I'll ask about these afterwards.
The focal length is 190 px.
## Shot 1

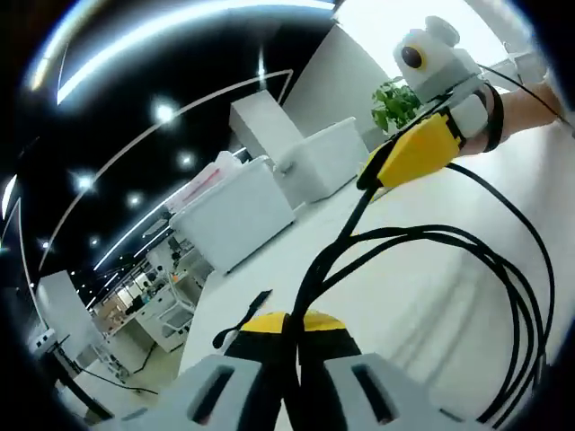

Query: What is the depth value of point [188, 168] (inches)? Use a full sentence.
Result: Point [188, 168] is at a depth of 161.1 in.
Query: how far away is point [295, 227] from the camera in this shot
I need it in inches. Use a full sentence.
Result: Looking through the camera, point [295, 227] is about 25.2 in away.
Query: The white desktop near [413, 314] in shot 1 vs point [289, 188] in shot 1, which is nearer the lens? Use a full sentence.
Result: Weighing the white desktop near [413, 314] in shot 1 against point [289, 188] in shot 1 for camera distance, the nearer is the white desktop near [413, 314] in shot 1.
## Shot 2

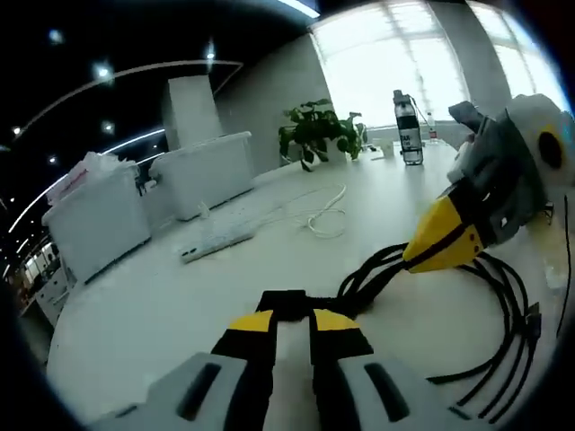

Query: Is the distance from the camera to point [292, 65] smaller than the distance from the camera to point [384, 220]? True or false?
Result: False
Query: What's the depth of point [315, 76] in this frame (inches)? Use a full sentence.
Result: The camera's distance to point [315, 76] comes out to 80.9 in.
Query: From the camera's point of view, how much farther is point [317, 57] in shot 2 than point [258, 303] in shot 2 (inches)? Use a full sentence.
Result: Seen from the camera, point [317, 57] in shot 2 lies further off than point [258, 303] in shot 2 by about 67.3 in.
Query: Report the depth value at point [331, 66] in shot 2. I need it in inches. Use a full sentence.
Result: In camera coordinates, point [331, 66] in shot 2 has a depth of 74.6 in.
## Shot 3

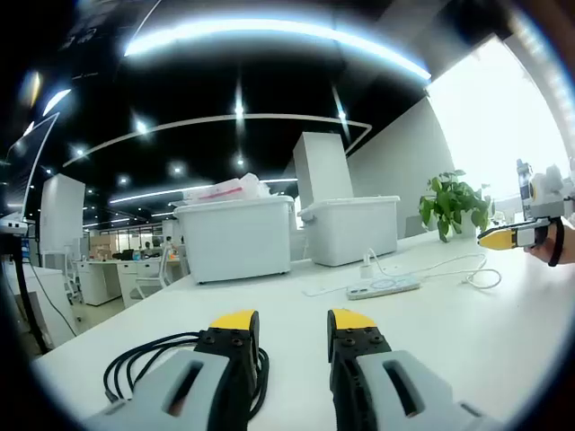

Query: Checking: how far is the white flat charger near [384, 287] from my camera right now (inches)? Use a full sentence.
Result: The depth of the white flat charger near [384, 287] is 12.2 in.
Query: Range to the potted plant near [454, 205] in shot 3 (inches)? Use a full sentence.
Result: The estimated depth of the potted plant near [454, 205] in shot 3 from the camera is 23.7 in.
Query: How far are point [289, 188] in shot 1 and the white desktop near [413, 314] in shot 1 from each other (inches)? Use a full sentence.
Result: The 3D distance between point [289, 188] in shot 1 and the white desktop near [413, 314] in shot 1 comes to 32.1 in.
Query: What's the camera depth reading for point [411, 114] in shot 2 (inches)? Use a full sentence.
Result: The range from the camera to point [411, 114] in shot 2 is 16.8 in.
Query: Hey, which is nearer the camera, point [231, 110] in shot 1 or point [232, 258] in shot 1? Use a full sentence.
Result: Comparing point [231, 110] in shot 1 with point [232, 258] in shot 1, the nearer to the camera is point [232, 258] in shot 1.
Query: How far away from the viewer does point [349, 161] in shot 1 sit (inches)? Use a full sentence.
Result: In camera coordinates, point [349, 161] in shot 1 has a depth of 30.3 in.
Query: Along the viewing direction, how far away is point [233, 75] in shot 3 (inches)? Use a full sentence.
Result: The estimated depth of point [233, 75] in shot 3 from the camera is 73.0 in.
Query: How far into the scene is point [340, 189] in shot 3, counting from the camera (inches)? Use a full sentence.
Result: The distance from the camera to point [340, 189] in shot 3 is 117.0 in.
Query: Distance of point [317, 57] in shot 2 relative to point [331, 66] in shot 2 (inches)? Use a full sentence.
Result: A string stretched from point [331, 66] in shot 2 to point [317, 57] in shot 2 would measure 10.4 in.
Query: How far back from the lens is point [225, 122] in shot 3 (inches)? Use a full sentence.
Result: Point [225, 122] in shot 3 has a depth from the camera of 111.2 in.
